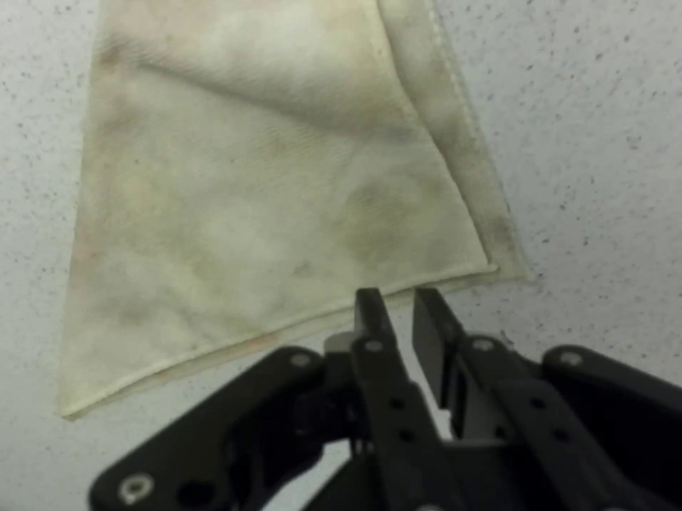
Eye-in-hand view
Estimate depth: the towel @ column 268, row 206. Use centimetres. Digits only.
24.2
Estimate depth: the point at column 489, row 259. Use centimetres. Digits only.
25.3
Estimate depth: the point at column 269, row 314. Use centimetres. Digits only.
27.7
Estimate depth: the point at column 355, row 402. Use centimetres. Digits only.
11.3
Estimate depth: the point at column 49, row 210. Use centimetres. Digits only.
25.2
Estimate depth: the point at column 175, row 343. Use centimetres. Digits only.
29.3
